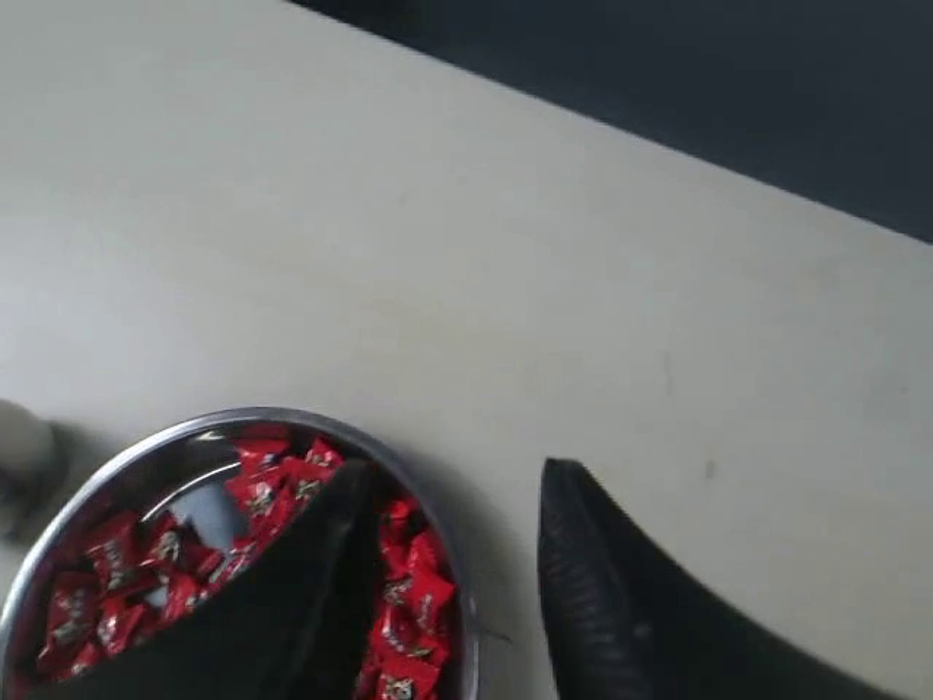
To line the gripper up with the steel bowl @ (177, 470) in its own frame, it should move 15.1 cm left and 14.0 cm down.
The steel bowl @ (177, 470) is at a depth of 38.8 cm.
